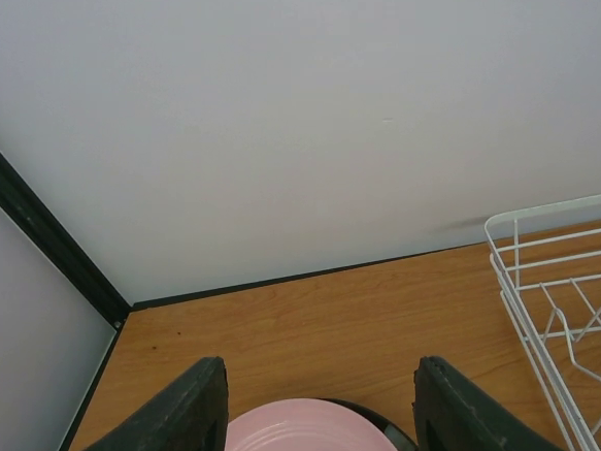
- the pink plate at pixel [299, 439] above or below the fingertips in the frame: Below
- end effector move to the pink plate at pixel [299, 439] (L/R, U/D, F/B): Left by 1.5 cm / down by 22.5 cm / forward by 16.2 cm
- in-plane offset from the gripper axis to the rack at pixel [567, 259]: Right by 26.4 cm / down by 12.9 cm
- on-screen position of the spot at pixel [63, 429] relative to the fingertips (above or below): Below
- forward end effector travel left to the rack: 30.4 cm
